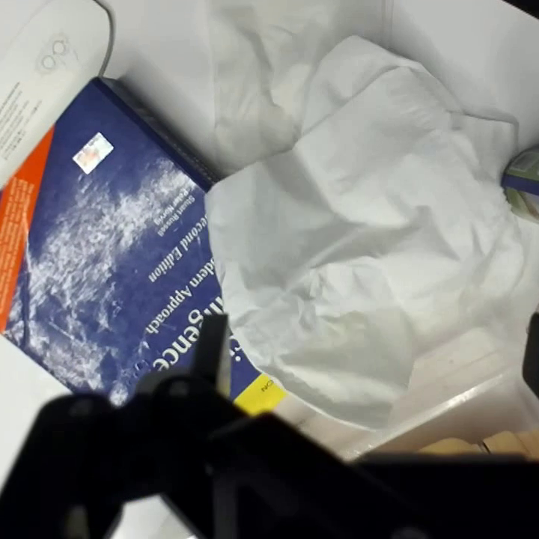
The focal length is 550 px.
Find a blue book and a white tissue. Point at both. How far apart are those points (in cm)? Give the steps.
Blue book: at (79, 266), depth: about 37.4 cm
White tissue: at (369, 251), depth: about 32.4 cm
Gap in the image plane: about 18.9 cm
Depth gap = 37.4 - 32.4 = 5.0 cm
Distance = sqrt(gap in the image plane^2 + depth gap^2) = sqrt(18.9^2 + 5.0^2) = 19.6 cm
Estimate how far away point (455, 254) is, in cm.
33.4
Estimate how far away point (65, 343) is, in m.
0.385
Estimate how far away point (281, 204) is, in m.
0.337
